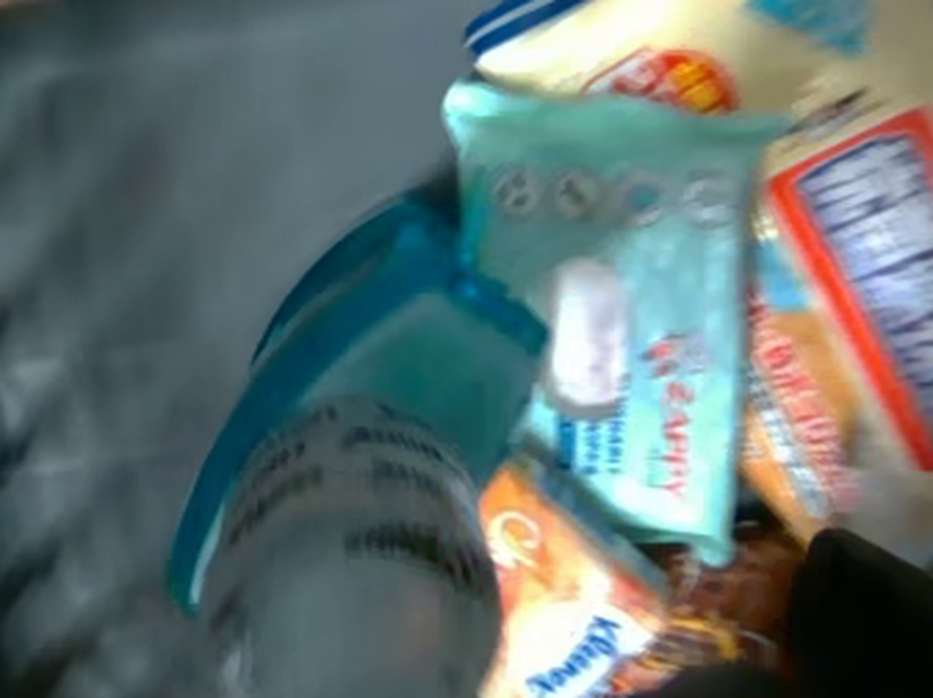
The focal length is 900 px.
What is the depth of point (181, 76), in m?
0.259
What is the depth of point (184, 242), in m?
0.261
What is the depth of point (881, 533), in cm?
22.3
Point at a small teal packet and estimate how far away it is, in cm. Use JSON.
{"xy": [604, 178], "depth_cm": 22.8}
